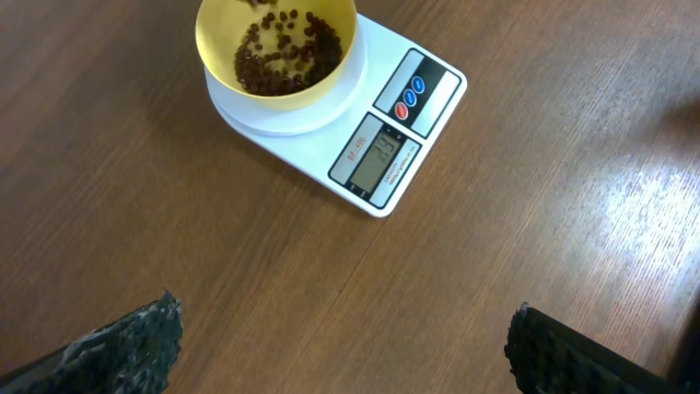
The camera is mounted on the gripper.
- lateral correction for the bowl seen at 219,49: left
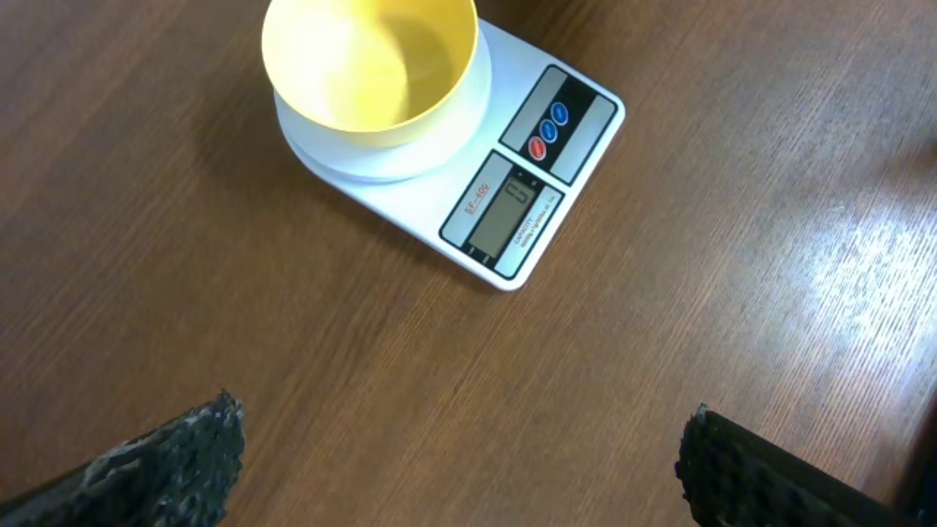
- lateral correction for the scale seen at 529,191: right
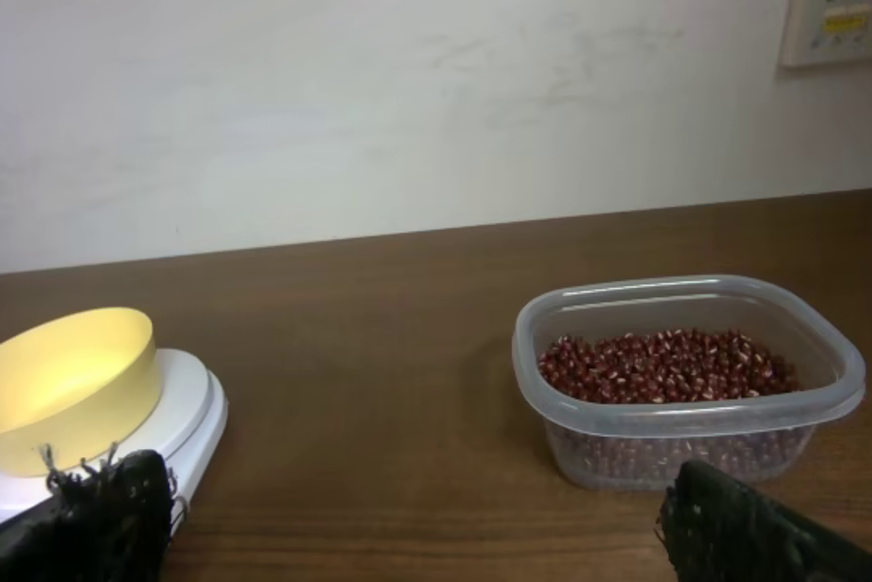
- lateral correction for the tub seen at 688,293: right
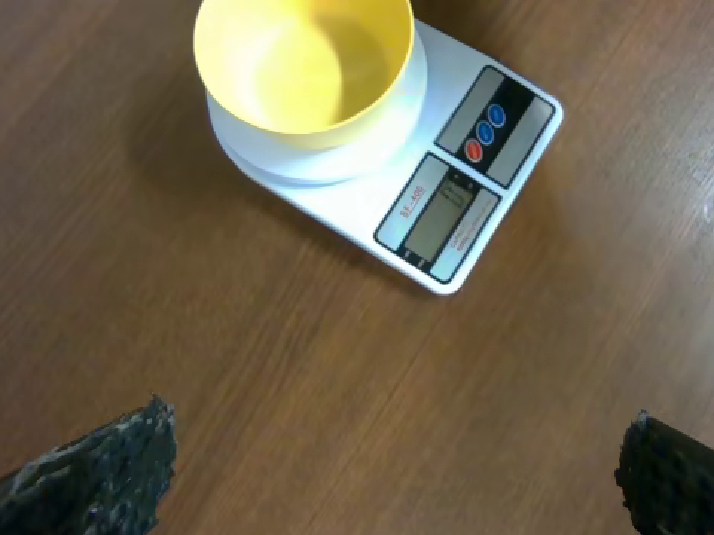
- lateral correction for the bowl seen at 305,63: left
